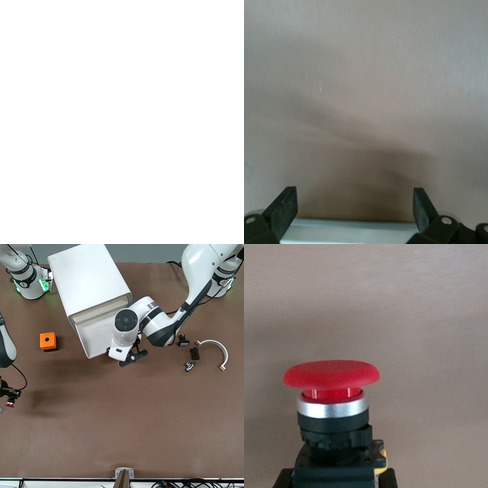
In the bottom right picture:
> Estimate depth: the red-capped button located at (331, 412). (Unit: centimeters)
Approximately 13.2 cm
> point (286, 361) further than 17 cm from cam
Yes
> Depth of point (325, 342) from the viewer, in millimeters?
Approximately 246 mm
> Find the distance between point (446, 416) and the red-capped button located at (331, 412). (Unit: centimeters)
Approximately 14.9 cm
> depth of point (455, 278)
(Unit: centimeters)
Approximately 24.0 cm
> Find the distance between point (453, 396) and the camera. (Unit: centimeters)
Approximately 25.7 cm
